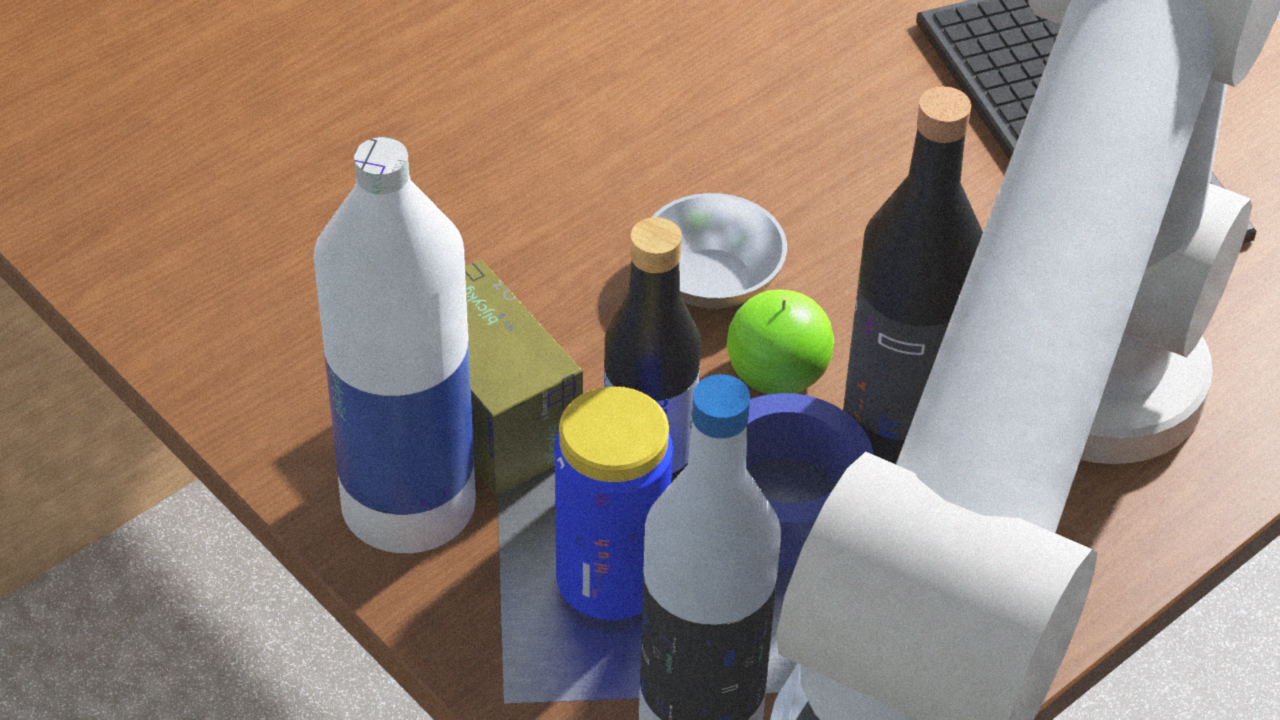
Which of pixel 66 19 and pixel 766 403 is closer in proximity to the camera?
pixel 766 403

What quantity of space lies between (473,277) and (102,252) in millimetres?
300

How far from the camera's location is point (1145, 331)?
160.7 cm

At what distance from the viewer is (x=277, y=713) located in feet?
8.74

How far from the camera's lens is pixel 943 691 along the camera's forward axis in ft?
3.84

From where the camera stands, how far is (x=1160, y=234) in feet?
5.08

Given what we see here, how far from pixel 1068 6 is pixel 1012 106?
1.765 ft

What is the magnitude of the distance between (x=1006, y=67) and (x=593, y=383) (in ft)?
1.44

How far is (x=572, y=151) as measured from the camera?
1.89 meters

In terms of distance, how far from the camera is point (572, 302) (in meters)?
1.78

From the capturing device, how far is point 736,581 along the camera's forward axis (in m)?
1.39

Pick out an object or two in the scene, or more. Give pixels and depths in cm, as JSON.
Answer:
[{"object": "bowl", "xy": [725, 248], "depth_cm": 181.3}]

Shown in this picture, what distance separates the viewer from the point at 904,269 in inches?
60.68

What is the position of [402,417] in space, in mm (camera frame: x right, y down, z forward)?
(-144, 35, 1533)

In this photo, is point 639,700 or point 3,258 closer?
point 639,700

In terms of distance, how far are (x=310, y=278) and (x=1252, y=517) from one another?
0.67 metres

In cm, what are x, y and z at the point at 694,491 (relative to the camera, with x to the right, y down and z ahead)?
(2.9, 7.1, 136.9)
